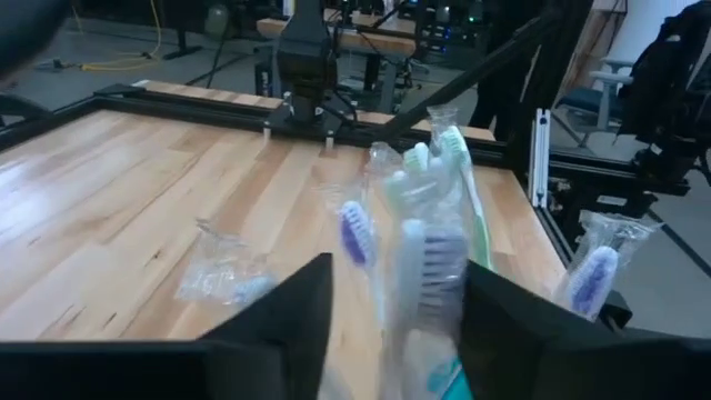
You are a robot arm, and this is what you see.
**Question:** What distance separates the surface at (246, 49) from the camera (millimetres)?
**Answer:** 4628

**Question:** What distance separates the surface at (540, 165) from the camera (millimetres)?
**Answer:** 524

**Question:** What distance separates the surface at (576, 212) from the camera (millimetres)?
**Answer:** 610

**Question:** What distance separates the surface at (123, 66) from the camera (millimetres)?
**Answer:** 3540

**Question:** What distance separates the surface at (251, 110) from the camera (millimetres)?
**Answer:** 656

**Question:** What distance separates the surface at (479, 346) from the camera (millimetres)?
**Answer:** 80

